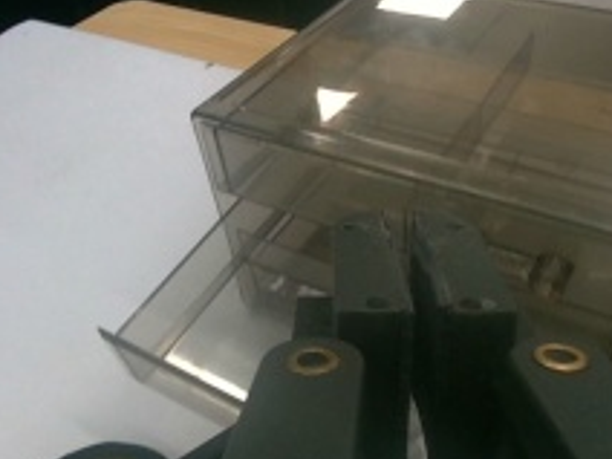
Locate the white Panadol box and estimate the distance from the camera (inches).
No white Panadol box in view.
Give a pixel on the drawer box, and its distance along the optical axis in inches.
<610, 140>, 8 inches
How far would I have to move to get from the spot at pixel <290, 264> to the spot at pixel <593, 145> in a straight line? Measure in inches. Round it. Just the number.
5
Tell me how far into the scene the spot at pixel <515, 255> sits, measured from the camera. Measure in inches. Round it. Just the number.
7
